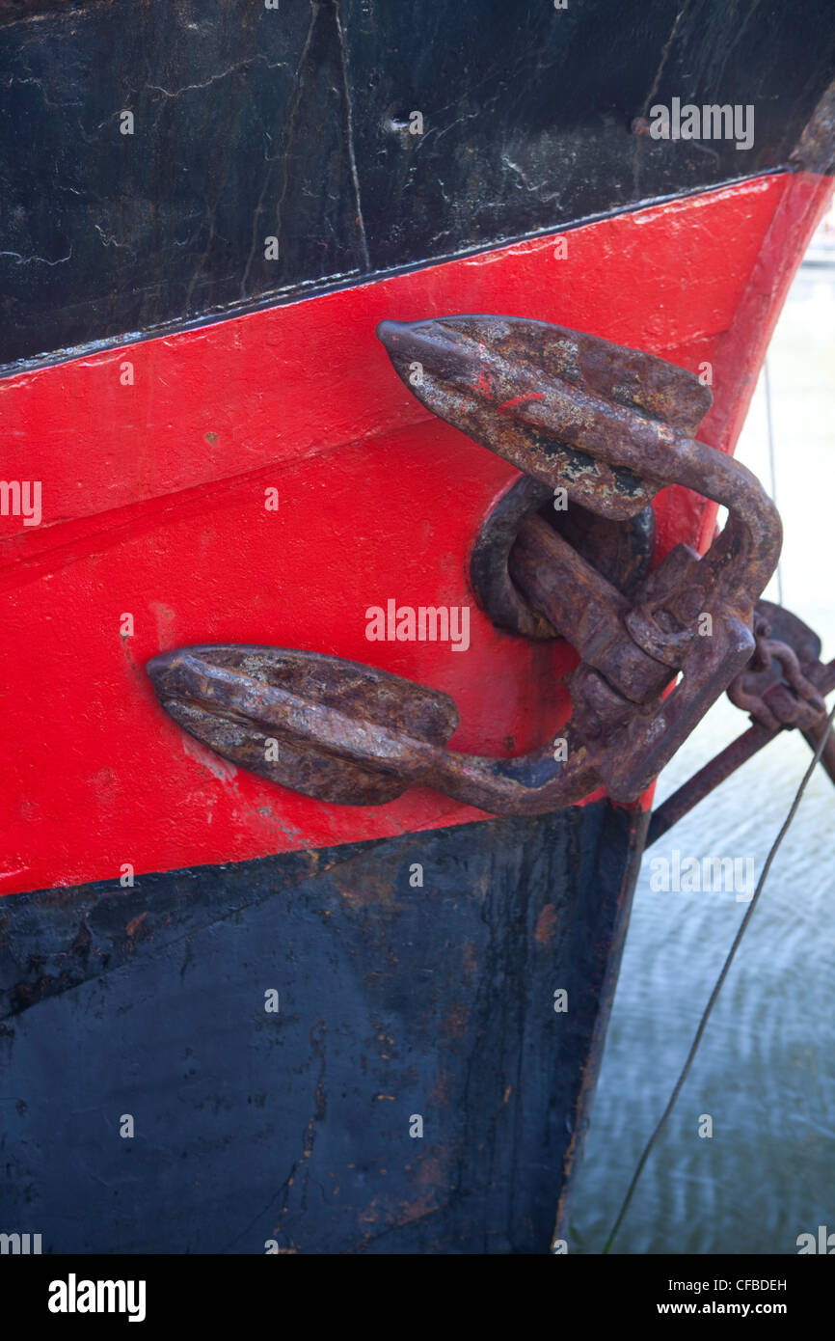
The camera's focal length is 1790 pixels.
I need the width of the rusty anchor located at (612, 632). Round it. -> about 0.8 m
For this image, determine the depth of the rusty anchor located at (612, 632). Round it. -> about 2.6 m
